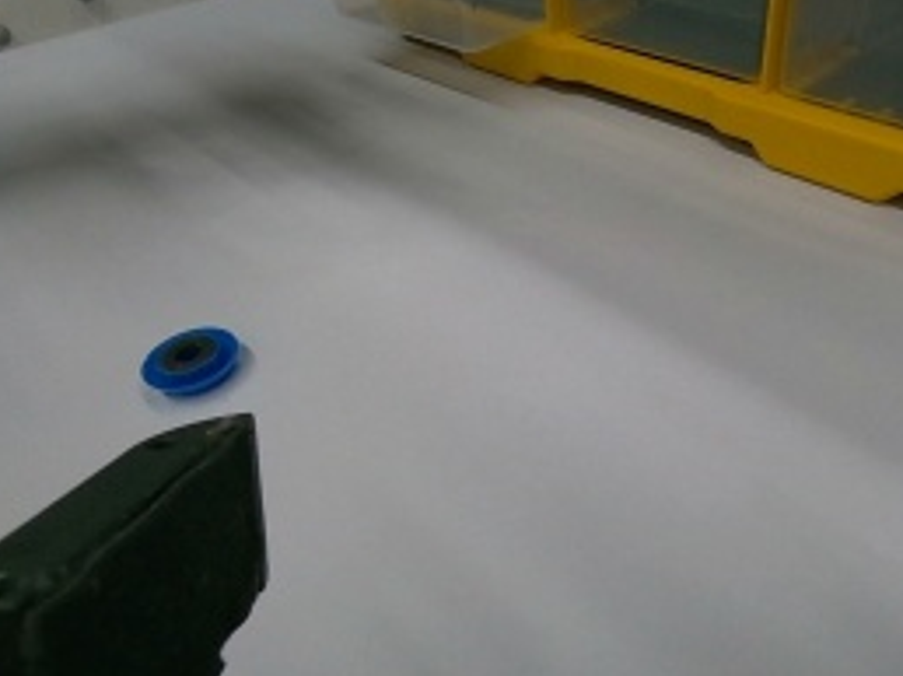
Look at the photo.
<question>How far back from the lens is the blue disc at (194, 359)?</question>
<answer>0.239 meters</answer>
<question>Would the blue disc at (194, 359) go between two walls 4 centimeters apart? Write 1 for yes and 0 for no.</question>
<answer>1</answer>
